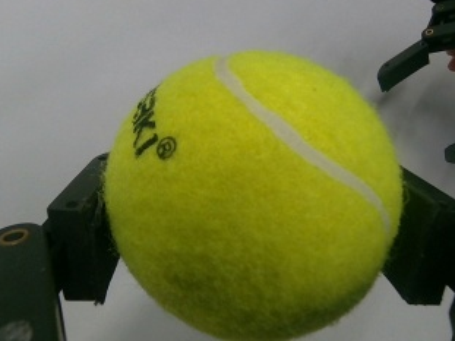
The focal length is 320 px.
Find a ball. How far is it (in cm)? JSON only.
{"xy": [253, 189], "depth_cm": 4.1}
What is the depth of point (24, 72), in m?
0.219
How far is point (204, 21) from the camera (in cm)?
28.0
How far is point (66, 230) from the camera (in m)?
0.070
